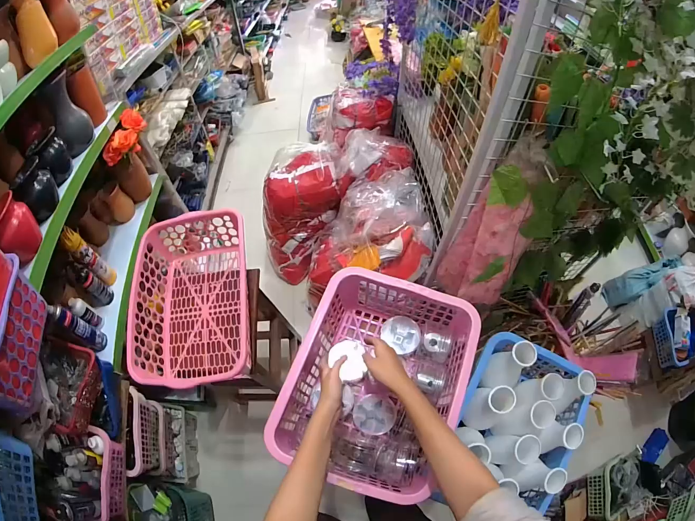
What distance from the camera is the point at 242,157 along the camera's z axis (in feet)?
6.962

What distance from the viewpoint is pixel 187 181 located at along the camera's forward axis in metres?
1.643

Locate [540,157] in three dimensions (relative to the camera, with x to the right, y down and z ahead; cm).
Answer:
(34.3, -18.3, 48.5)

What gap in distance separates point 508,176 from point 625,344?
2.672 feet

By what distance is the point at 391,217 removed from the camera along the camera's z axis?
1.055 metres

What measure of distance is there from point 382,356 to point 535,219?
406 millimetres

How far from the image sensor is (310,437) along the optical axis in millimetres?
453

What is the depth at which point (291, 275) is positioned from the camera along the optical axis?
1.579 metres

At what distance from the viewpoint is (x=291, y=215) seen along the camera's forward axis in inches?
54.43

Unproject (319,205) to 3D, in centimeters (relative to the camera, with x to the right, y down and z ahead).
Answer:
(-12.2, -23.4, 137.8)

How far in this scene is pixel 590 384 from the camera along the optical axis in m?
0.519

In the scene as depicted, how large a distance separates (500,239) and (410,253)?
0.396m

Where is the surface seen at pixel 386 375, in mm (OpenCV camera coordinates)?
(63, 192, 517)

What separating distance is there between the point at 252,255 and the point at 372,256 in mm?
1087

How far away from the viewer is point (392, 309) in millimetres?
728

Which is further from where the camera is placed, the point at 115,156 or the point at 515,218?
the point at 115,156

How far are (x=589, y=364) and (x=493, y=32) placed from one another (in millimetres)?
1058

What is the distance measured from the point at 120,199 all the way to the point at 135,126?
26.9 centimetres

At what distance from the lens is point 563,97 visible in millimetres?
468
